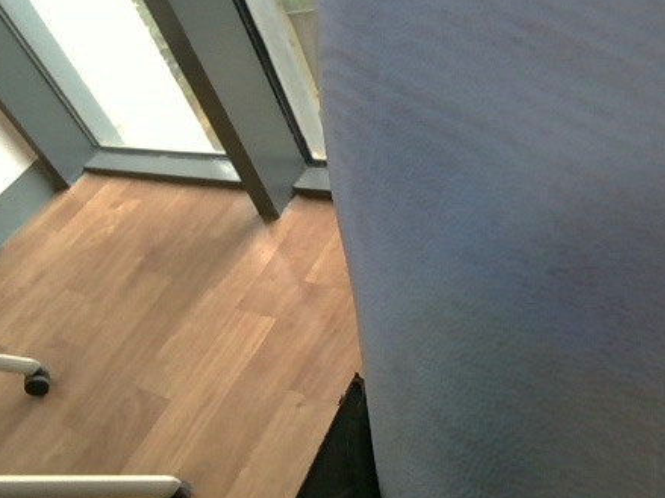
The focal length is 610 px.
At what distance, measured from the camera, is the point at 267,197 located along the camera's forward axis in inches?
49.74

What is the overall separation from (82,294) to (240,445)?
0.64m

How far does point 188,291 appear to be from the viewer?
123.1 centimetres

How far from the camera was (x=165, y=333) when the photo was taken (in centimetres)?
115.4

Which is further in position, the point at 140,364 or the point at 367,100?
the point at 140,364

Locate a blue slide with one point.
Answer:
(573, 262)

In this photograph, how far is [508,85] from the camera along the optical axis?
6.5 cm

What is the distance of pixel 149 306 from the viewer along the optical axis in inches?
48.64

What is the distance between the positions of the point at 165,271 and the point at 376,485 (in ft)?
4.25

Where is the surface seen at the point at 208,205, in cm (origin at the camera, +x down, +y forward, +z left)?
(-10.5, 145.8, 29.9)

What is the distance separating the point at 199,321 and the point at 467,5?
3.701 ft

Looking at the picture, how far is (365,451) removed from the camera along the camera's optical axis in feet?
0.21

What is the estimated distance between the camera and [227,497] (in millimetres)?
851

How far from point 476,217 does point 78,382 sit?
1200 millimetres

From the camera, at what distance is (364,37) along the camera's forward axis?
0.235ft

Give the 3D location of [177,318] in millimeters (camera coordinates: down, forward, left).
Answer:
(136, 1176, 302)

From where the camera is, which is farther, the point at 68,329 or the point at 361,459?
the point at 68,329
